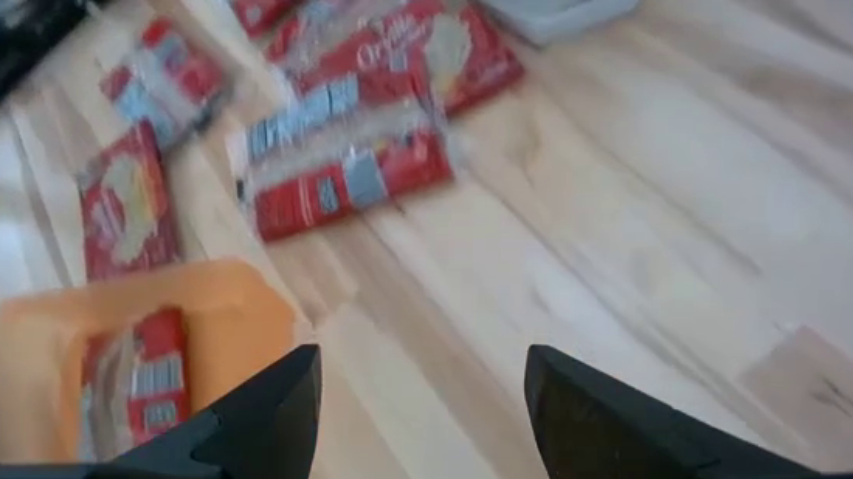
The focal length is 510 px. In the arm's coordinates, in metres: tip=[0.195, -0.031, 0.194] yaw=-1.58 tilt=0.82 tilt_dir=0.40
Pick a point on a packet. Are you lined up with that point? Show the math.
Packet: at (134, 379)
Going straight down, the gripper lands at: (541, 440)
Error right in the image ≈ -0.270 m
Error up in the image ≈ 0.045 m
Image right, in the arm's axes = (cos(yaw), sin(yaw)) = (cos(-1.58), sin(-1.58)) = (-0.009, -1.000)
Image up, in the arm's axes = (-sin(yaw), cos(yaw)) = (1.000, -0.009)
Move = error right × image right + error up × image up = -0.270 × (-0.009, -1.000) + 0.045 × (1.000, -0.009) = (0.047, 0.270) m
Goal = tip + move = (0.195, -0.031) + (0.047, 0.270) = (0.242, 0.239) m
Length of the move = √(0.047² + 0.270²) = 0.274 m
Lined up (within 0.02 m)? 0.274 ≥ 0.02, so no
